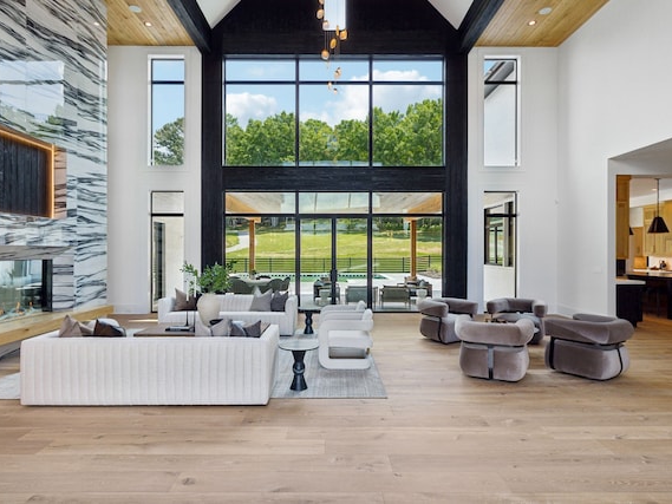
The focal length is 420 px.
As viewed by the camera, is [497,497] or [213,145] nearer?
[497,497]

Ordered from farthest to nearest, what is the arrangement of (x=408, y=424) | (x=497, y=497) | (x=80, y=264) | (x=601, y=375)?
(x=80, y=264)
(x=601, y=375)
(x=408, y=424)
(x=497, y=497)

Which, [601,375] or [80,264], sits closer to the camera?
[601,375]

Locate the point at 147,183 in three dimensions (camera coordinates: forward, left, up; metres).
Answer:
(9.47, 4.26, 1.55)

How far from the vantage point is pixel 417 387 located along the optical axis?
4577 mm

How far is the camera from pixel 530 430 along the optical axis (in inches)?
138

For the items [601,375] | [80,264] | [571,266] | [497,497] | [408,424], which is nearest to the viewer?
[497,497]

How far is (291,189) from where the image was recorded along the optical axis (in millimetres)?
9603

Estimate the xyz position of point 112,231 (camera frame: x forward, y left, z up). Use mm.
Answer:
(9438, 5020, 453)

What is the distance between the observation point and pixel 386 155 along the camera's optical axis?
9.65m

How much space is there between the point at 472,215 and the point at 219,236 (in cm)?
580

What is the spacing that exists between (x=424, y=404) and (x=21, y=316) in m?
6.29

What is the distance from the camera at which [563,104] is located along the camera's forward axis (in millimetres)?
9281

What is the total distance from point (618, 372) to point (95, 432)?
211 inches

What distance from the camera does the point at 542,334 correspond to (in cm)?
656

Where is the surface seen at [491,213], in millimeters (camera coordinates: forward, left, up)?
(9791, -3646, 912)

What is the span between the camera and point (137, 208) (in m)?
9.45

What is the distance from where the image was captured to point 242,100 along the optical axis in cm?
968

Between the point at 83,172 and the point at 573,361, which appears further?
the point at 83,172

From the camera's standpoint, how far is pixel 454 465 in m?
2.95

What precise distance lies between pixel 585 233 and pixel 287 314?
617 cm

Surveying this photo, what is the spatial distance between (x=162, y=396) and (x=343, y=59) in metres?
8.32

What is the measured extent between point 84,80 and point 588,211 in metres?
9.79
